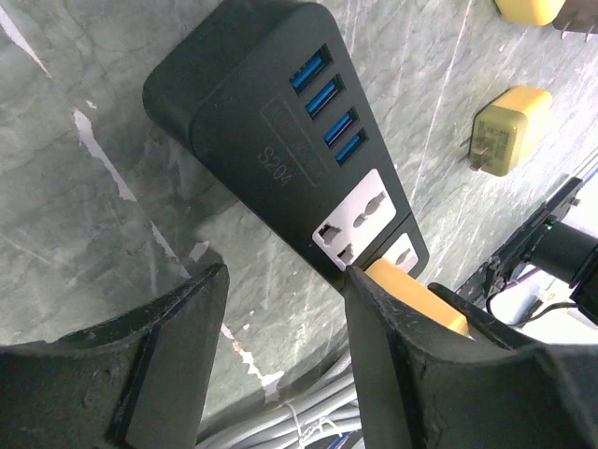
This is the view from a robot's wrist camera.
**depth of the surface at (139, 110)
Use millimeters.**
~102 millimeters

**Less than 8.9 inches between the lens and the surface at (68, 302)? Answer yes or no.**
yes

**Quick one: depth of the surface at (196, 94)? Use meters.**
~0.089 meters

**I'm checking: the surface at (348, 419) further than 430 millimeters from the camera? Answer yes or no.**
no

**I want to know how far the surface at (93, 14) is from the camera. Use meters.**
~0.085 meters

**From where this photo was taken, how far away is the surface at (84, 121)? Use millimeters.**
~94 millimeters

